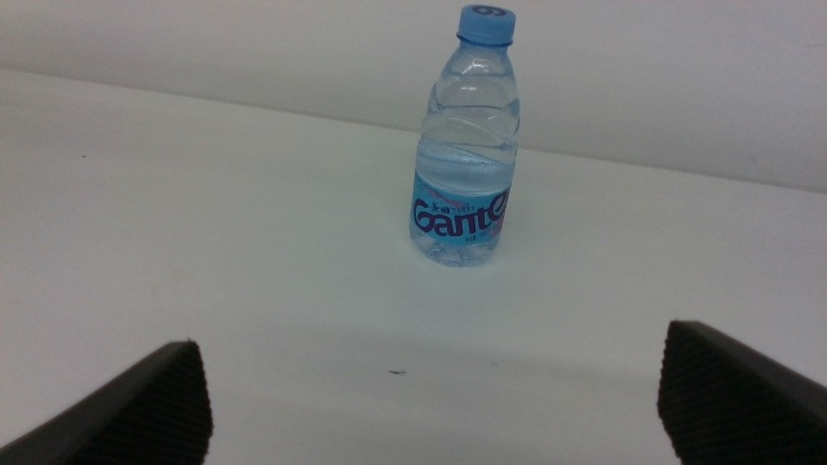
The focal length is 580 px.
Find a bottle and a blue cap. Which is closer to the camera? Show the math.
Bottle: pixel (467, 149), depth ≈ 34.2 cm
Blue cap: pixel (486, 21), depth ≈ 30.3 cm
Depths: 30.3 < 34.2
Closer to the camera: blue cap
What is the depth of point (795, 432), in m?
0.080
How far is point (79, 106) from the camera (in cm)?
55.0
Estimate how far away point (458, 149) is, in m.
0.343
